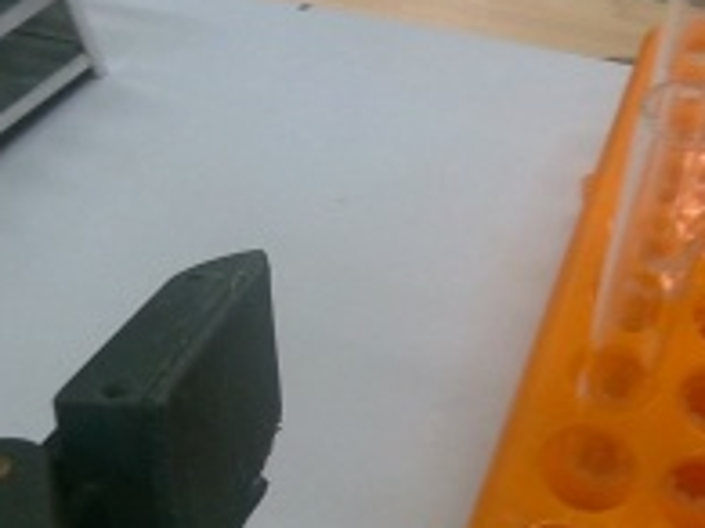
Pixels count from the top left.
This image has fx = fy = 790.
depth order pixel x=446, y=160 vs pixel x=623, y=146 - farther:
pixel x=446, y=160
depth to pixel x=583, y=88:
12.3 inches
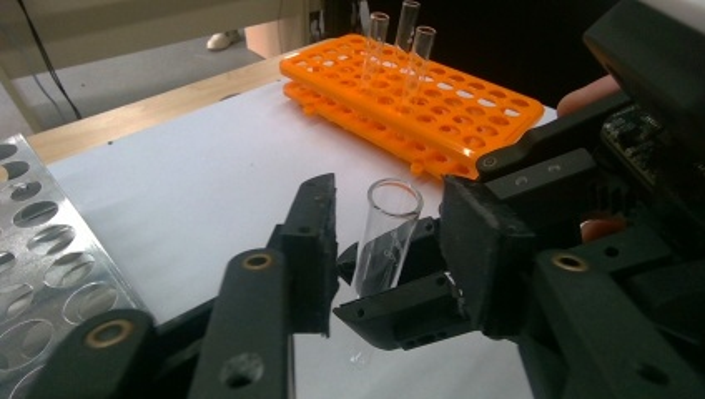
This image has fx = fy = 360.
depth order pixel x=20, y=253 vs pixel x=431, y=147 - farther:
pixel x=431, y=147
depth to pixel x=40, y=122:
51.0 inches
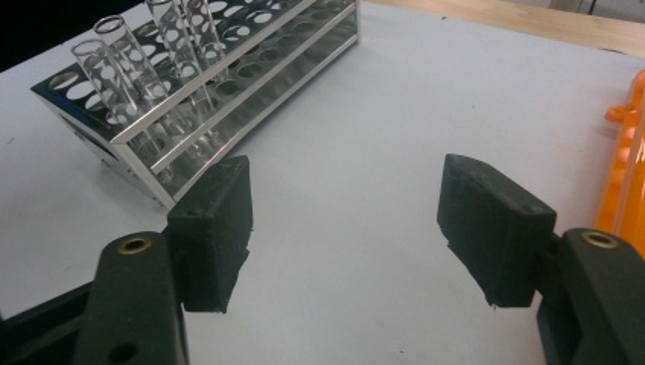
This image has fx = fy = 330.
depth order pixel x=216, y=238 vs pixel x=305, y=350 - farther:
pixel x=305, y=350
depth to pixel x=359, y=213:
8.3 inches
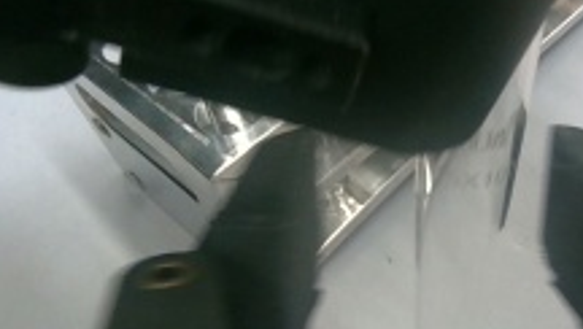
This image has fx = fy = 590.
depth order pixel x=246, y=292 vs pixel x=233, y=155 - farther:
pixel x=233, y=155
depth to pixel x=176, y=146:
6.1 inches
